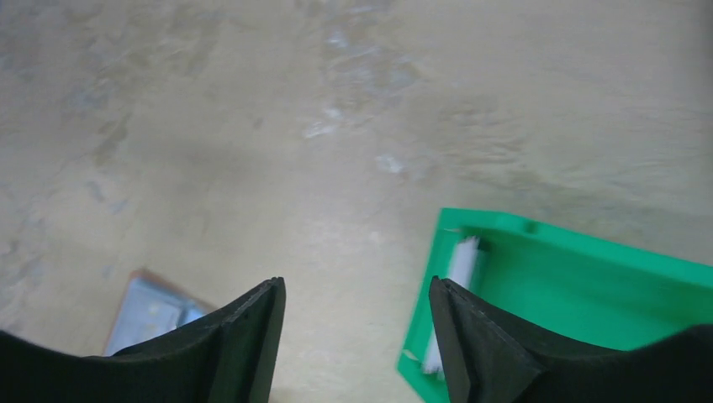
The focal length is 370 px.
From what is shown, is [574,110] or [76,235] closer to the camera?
[574,110]

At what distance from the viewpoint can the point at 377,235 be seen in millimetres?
303

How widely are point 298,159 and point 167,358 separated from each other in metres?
0.281

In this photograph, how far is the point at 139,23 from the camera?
1.385 feet

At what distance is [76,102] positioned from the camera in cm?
43.6

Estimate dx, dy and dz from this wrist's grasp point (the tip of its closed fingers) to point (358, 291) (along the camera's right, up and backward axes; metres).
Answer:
(-0.001, -0.035, -0.156)

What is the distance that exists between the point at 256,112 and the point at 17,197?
0.345 meters

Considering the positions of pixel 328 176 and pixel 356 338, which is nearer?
pixel 356 338

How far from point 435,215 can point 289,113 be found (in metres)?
0.167

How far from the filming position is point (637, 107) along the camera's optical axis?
258 mm

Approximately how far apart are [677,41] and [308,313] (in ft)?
1.134

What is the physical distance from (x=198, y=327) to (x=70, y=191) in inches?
17.60

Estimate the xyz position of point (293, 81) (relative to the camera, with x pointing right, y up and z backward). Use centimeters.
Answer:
(-6.7, 11.9, -34.8)

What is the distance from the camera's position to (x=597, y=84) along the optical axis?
267mm

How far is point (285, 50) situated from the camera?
35.5cm

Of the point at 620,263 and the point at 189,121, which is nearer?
the point at 620,263

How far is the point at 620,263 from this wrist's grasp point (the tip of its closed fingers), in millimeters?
137

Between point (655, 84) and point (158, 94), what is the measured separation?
0.457 m

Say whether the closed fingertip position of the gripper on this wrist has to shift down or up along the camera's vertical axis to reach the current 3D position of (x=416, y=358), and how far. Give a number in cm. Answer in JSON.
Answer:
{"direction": "down", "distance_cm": 6.5}

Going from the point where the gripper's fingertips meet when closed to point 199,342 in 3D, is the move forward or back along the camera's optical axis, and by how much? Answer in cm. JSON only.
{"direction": "back", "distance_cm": 6.9}

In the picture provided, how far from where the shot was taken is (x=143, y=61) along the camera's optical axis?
412mm

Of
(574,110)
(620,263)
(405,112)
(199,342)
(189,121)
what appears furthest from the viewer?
(189,121)

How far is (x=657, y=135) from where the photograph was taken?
25.2 centimetres

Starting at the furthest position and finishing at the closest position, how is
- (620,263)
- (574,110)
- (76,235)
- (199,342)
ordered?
(76,235), (574,110), (620,263), (199,342)

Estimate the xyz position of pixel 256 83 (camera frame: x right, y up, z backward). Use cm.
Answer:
(-10.5, 12.1, -36.0)

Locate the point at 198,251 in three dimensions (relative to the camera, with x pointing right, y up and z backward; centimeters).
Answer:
(-16.1, -4.4, -35.5)

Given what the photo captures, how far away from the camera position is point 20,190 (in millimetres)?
445
